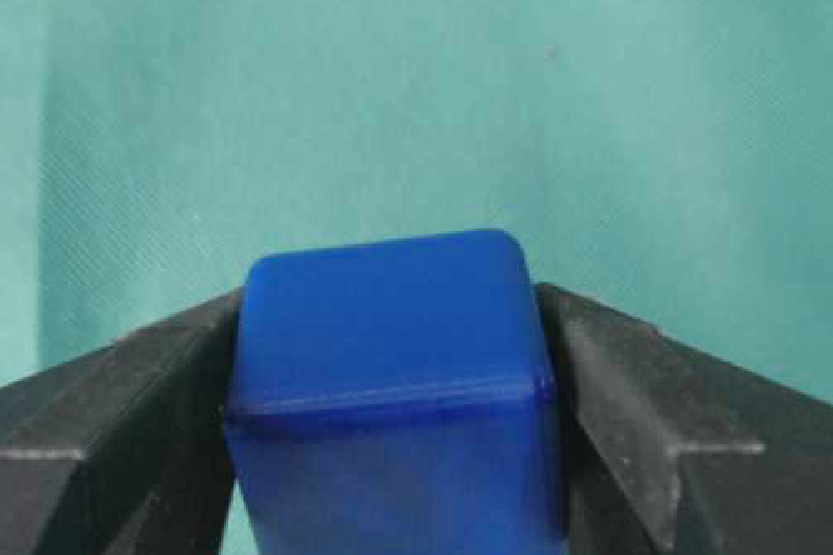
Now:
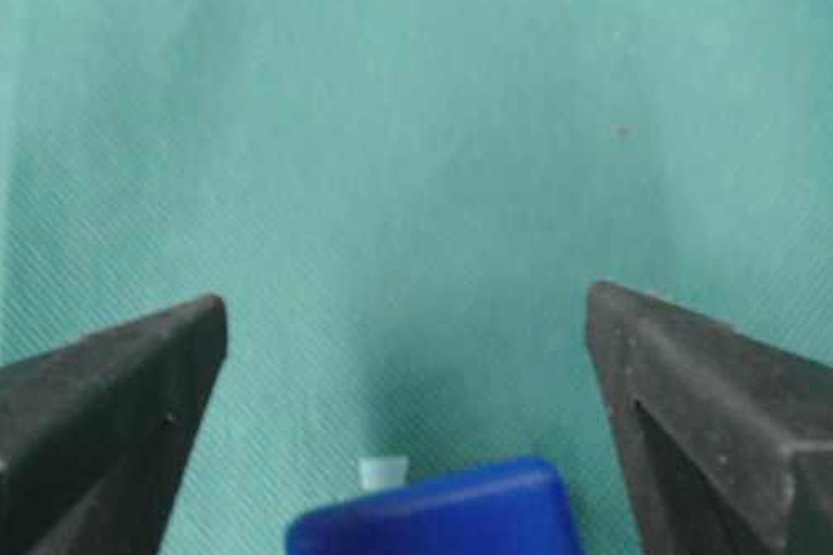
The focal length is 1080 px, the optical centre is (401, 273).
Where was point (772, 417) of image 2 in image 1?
on the gripper
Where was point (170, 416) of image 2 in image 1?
on the gripper
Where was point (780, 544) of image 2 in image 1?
on the gripper
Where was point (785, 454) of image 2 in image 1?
on the gripper
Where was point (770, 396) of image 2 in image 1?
on the gripper
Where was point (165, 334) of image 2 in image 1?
on the gripper
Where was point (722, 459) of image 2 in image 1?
on the gripper
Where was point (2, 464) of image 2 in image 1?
on the gripper
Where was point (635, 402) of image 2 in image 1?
on the gripper
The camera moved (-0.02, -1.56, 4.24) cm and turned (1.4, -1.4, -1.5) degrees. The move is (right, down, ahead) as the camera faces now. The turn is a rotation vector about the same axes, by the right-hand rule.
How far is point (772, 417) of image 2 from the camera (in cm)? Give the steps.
Match in image 1: it moves with the camera, so can't triangulate
Estimated depth ≈ 9.6 cm
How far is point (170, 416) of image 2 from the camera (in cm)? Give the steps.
Match in image 1: it moves with the camera, so can't triangulate
Estimated depth ≈ 13.1 cm
